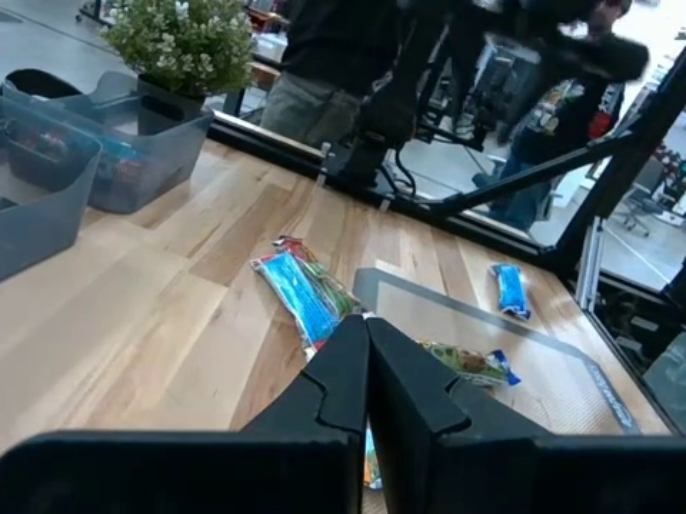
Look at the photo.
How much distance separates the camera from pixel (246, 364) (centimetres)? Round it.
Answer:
It's roughly 33 cm from the lens.
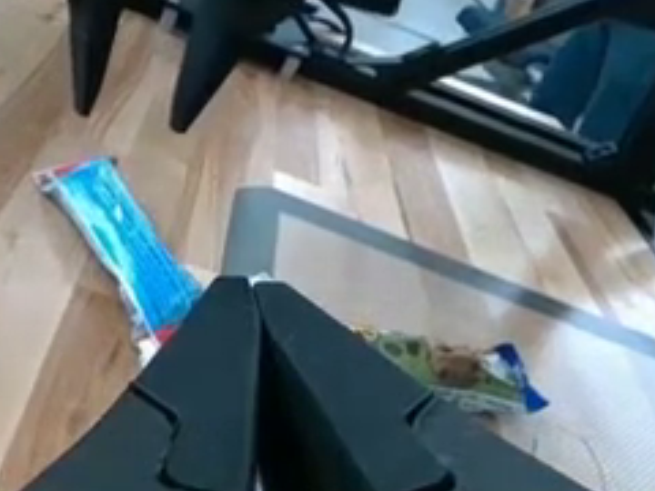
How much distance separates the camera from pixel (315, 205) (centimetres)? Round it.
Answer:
It's roughly 55 cm from the lens.
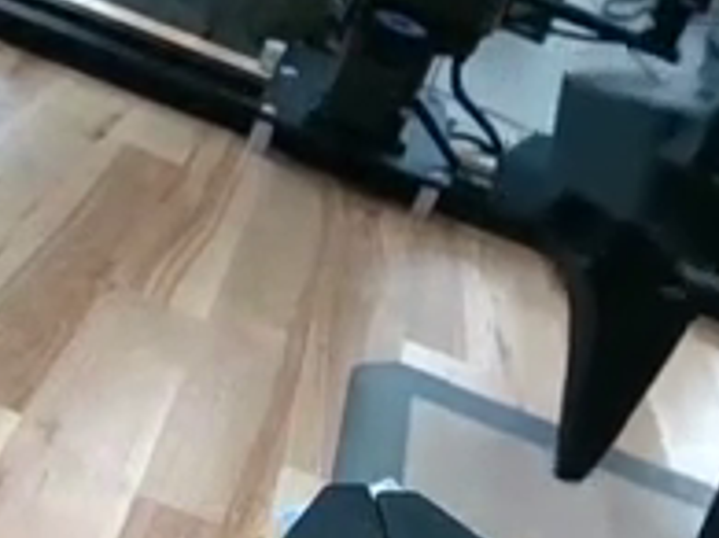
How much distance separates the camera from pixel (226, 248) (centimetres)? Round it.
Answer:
It's roughly 58 cm from the lens.
